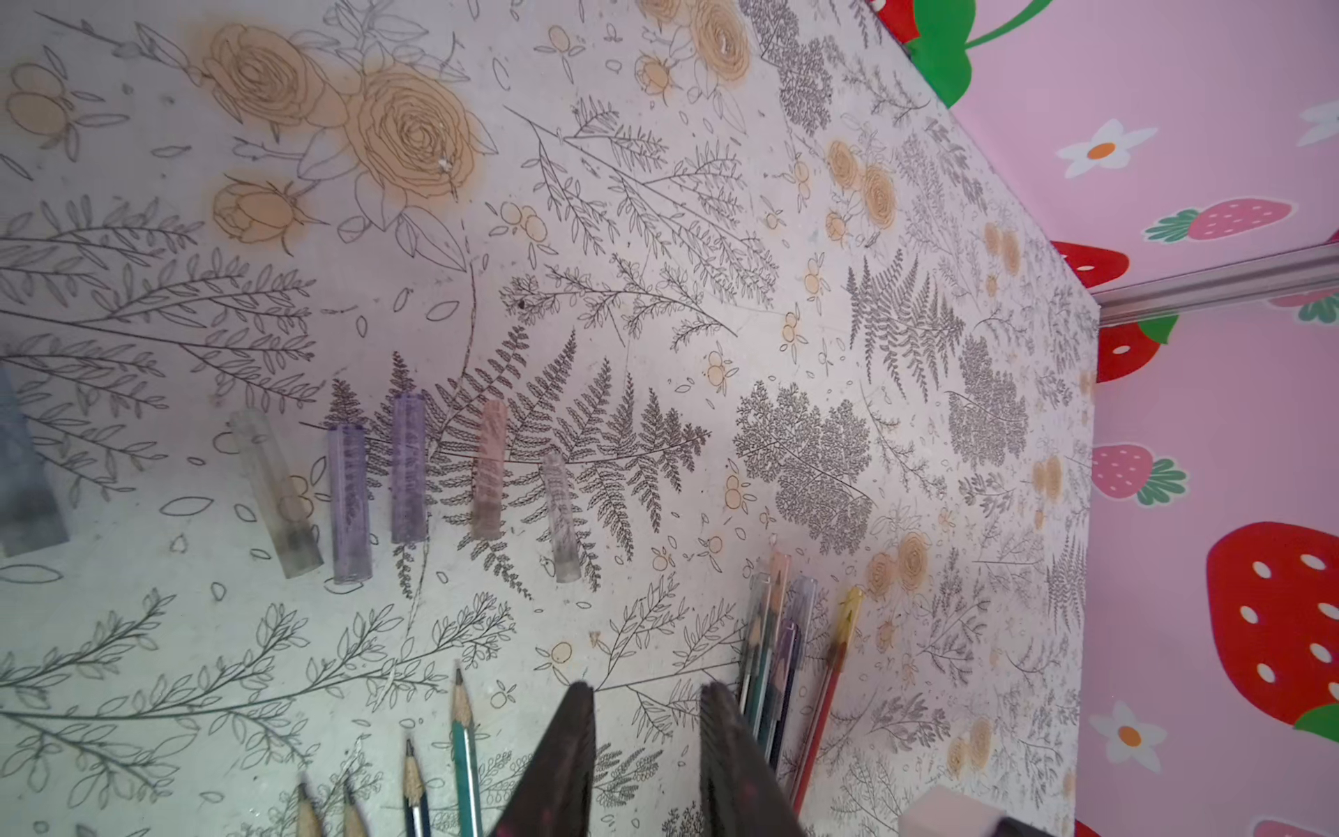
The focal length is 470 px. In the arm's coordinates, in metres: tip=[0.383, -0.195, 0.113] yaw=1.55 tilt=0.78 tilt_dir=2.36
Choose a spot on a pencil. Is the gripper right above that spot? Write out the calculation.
Pencil: at (462, 716)
Going straight down, the gripper lands at: (507, 592)
Gap right in the picture ≈ -0.016 m
Gap up in the picture ≈ -0.037 m
Picture right, in the arm's axes = (cos(yaw), sin(yaw)) = (cos(1.55), sin(1.55)) = (0.021, 1.000)
Picture up, in the arm's axes = (-sin(yaw), cos(yaw)) = (-1.000, 0.021)
Move = gap right × picture right + gap up × picture up = -0.016 × (0.021, 1.000) + (-0.037) × (-1.000, 0.021) = (0.037, -0.017) m
New position = tip + move = (0.383, -0.195) + (0.037, -0.017) = (0.420, -0.212) m
Distance to move = √(0.037² + (-0.017)²) = 0.041 m
Lined up (within 0.02 m)? 0.041 ≥ 0.02, so no
